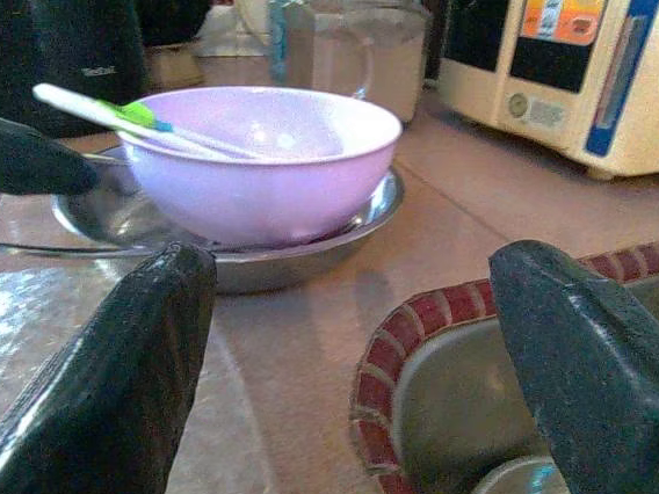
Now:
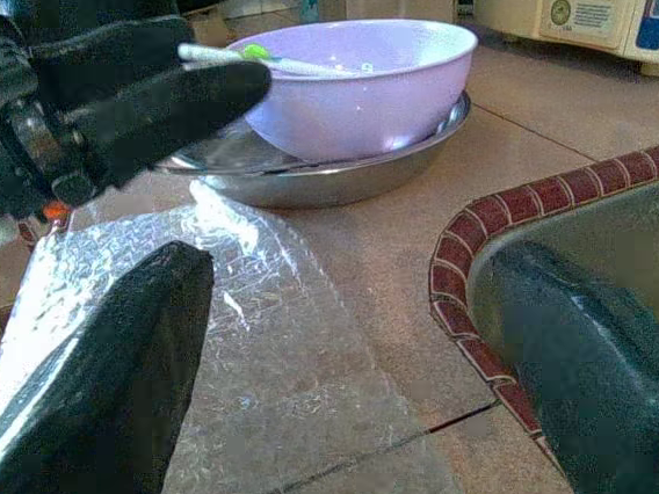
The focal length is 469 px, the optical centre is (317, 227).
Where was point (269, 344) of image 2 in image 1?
hidden
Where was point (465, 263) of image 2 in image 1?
[396, 370]
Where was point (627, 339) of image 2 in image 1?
on the gripper
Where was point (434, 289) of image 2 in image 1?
[357, 402]
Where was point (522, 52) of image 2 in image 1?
[479, 136]
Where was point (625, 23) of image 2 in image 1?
[576, 127]
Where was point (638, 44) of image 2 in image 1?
[587, 148]
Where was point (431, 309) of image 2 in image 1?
[349, 428]
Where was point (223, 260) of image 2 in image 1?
hidden
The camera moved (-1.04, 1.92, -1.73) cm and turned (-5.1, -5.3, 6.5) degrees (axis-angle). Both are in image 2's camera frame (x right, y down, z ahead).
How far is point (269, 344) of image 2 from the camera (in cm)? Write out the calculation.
In image 1: hidden, so can't triangulate
Depth by eye ≈ 16.6 cm
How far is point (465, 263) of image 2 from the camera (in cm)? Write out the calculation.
In image 1: (396, 370)
Lens distortion: small
With the camera's turn undone = (396, 370) rotated by (5.1, 5.3, -6.5) degrees = (453, 316)
Disparity in y = 316 - 263 = 53 px
Pixels from centre = 316 - 227 = 89 px
Depth = (focal length × move down - pixels from centre × move ahead) / disparity = (469 × 1.92 - 89 × (-1.73)) / 53 = (900.48 - (-153.97)) / 53 = 1054.45 / 53 = 19.9 cm
